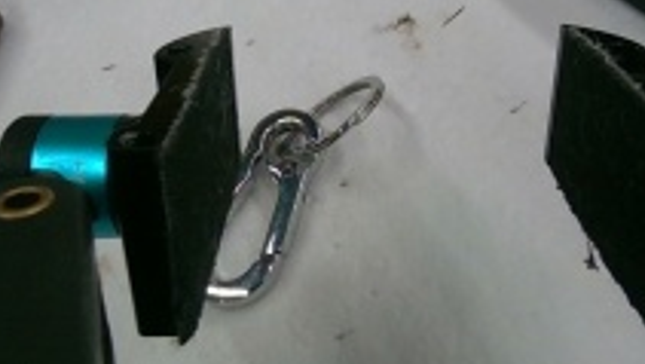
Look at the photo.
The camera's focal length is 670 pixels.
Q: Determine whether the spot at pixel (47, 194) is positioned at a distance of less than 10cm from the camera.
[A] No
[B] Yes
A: B
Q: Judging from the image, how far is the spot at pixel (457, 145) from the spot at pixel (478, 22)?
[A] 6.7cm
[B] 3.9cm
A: B
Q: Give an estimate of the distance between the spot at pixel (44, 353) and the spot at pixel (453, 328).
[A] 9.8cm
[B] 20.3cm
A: A
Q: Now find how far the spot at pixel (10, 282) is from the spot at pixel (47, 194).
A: 1.5cm
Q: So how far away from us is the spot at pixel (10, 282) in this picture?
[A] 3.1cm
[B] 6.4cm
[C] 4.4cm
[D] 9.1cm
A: B
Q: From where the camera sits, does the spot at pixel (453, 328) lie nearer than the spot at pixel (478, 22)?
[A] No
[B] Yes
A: B
